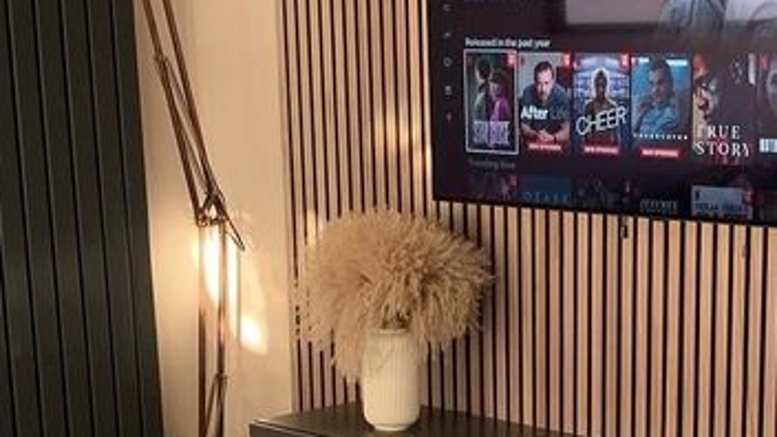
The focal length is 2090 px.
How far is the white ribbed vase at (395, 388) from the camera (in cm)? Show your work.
Edges: (393, 329), (388, 435)
True size ≈ 23.3 cm
Size in the image = √((393 − 388)² + (435 − 329)²) = 106 px
Distance from the camera = focal length × true size / size in the image = 2090 × 23.3 / 106 = 459.4 cm
